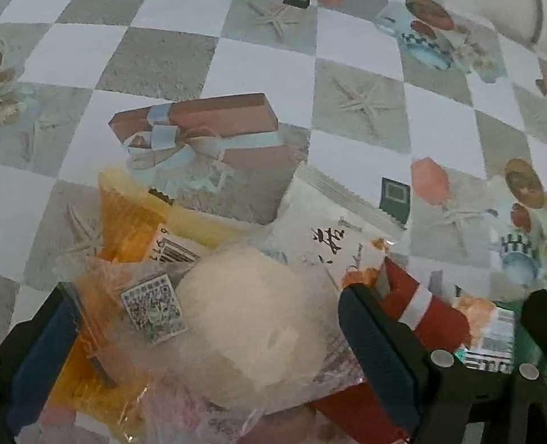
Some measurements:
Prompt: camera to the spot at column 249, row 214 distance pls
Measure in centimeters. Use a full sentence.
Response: In this image, the depth of the spot at column 249, row 214 is roughly 17.2 cm.

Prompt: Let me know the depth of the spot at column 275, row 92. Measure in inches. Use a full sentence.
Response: The distance between the lens and the spot at column 275, row 92 is 7.7 in.

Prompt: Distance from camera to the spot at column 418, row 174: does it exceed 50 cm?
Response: no

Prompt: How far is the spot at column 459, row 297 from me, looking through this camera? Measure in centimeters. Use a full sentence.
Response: The estimated depth of the spot at column 459, row 297 from the camera is 15.4 cm.

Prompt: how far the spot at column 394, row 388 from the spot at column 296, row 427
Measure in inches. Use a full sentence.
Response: The vector from the spot at column 394, row 388 to the spot at column 296, row 427 has a length of 3.6 in.

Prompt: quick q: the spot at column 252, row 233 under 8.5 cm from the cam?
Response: no

